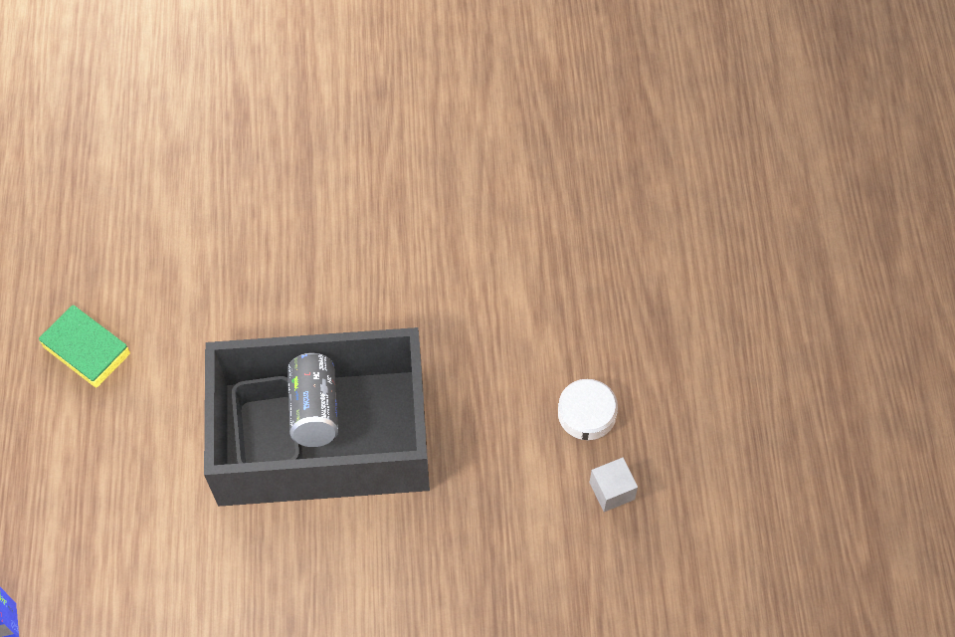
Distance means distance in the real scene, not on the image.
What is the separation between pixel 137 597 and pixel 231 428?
0.27 metres

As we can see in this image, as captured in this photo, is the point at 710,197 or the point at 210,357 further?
the point at 710,197

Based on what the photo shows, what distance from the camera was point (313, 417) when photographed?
2.01 m

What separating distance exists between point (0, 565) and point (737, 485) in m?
1.04

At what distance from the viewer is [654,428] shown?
214.5 centimetres

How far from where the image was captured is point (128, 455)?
2.13m

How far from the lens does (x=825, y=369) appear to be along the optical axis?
86.14 inches

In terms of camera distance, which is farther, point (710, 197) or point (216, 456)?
point (710, 197)

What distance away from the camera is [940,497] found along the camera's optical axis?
6.871ft

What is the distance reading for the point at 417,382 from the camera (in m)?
2.05

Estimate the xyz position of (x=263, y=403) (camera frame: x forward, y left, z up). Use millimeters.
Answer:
(2159, 313, -124)

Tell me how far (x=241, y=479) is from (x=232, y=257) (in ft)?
1.37

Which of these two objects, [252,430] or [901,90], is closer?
[252,430]

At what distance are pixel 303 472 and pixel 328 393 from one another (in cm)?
11.6

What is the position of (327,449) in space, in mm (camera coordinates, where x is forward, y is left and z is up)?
(2128, 216, -188)

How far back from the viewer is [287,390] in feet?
7.02

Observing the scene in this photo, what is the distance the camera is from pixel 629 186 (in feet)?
7.67
